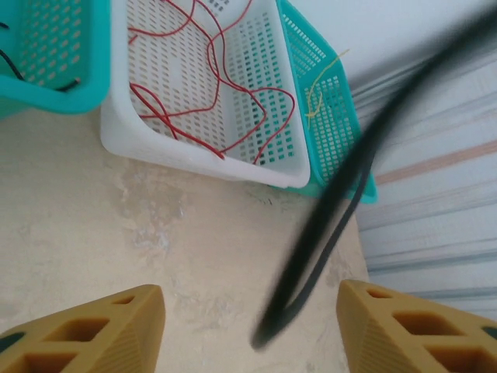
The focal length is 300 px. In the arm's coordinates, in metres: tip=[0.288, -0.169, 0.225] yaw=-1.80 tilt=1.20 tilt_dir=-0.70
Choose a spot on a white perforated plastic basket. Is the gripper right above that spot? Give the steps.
White perforated plastic basket: at (194, 159)
Spot straight below the gripper: (23, 327)
Gap right in the picture ≈ 0.049 m
Gap up in the picture ≈ 0.120 m
Picture right, in the arm's axes = (cos(yaw), sin(yaw)) = (cos(-1.80), sin(-1.80)) = (-0.227, -0.974)
Picture up, in the arm's axes = (-sin(yaw), cos(yaw)) = (0.974, -0.227)
Move = gap right * picture right + gap up * picture up = 0.049 * (-0.227, -0.974) + 0.120 * (0.974, -0.227) = (0.106, -0.075) m
Goal = tip + move = (0.288, -0.169) + (0.106, -0.075) = (0.394, -0.244) m
Distance to move = sqrt(0.106^2 + (-0.075)^2) = 0.130 m
Lined up (within 0.02 m)? 0.130 >= 0.02, so no
